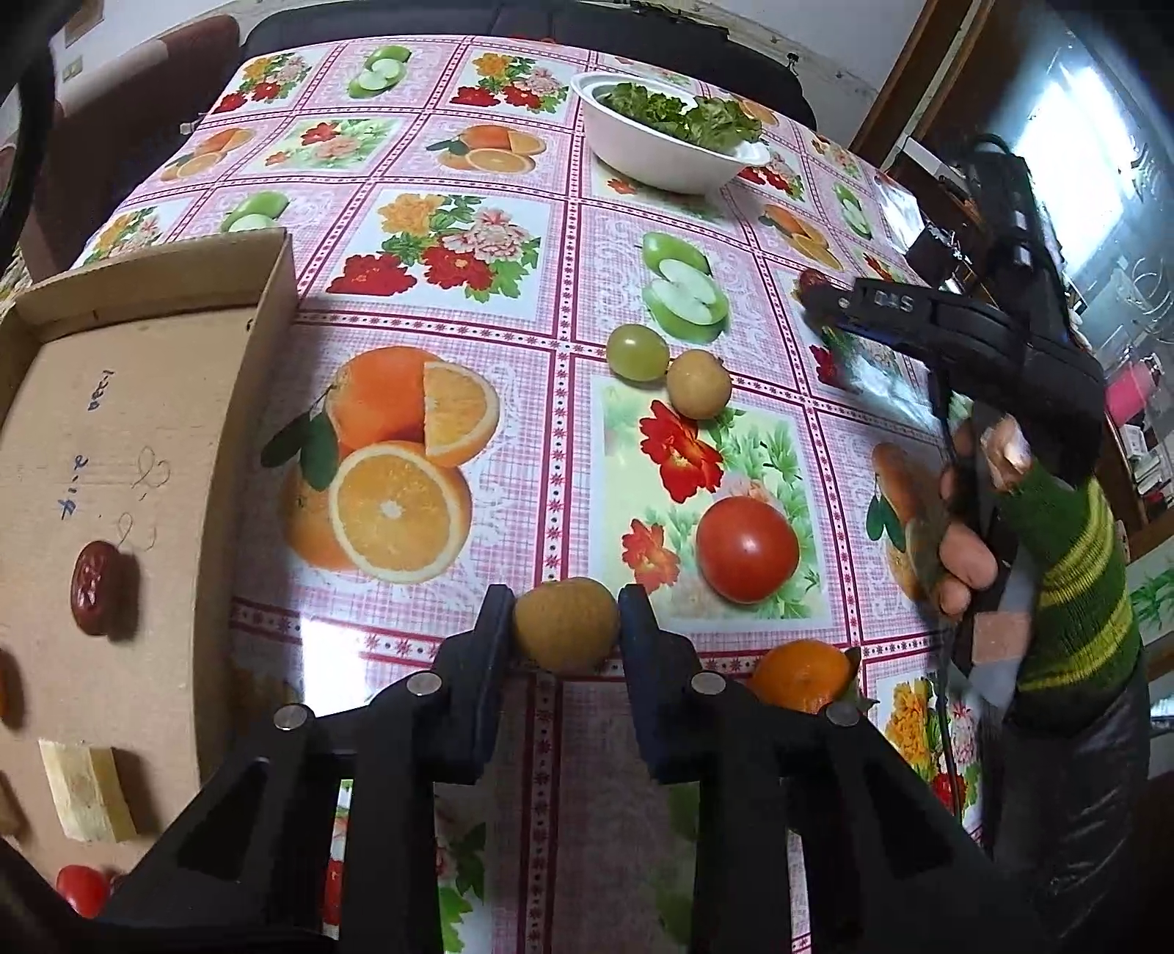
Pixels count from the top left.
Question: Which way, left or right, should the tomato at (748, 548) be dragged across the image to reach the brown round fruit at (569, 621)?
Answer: left

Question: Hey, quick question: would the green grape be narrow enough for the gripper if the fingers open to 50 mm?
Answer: Yes.

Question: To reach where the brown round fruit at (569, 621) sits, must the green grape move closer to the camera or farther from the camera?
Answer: closer

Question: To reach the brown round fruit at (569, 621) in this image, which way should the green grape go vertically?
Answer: down

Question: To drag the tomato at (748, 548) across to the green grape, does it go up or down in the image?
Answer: up

